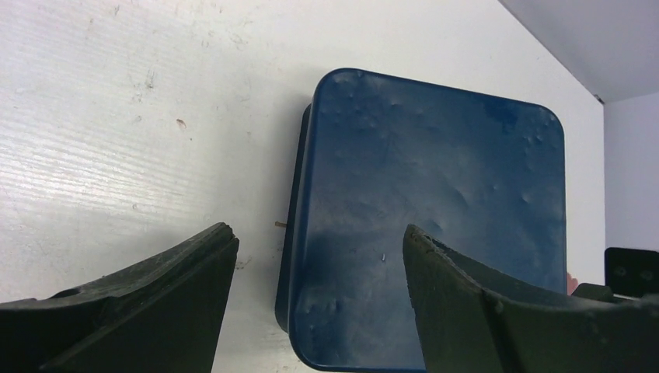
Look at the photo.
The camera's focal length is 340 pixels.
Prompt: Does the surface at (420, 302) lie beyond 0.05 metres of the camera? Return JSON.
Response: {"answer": true}

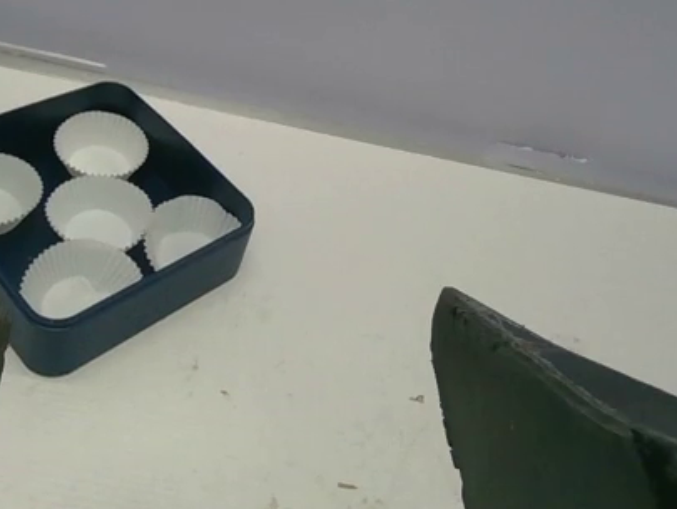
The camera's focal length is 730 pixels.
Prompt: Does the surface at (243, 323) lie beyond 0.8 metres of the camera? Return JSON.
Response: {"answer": false}

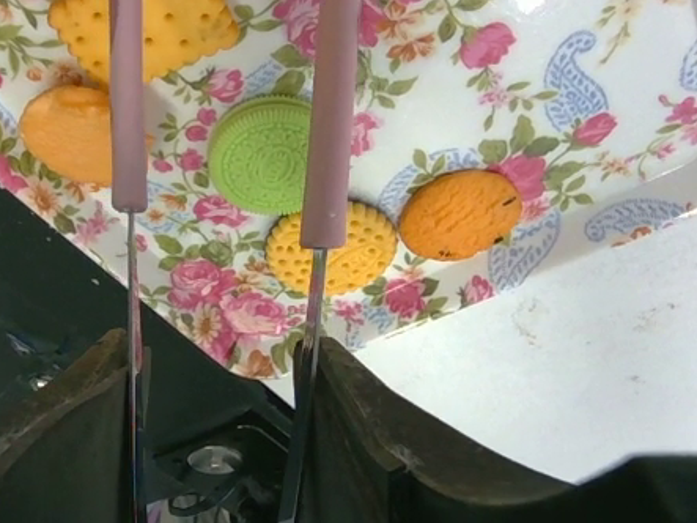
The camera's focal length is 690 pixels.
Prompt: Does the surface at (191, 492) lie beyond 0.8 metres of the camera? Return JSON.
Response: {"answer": false}

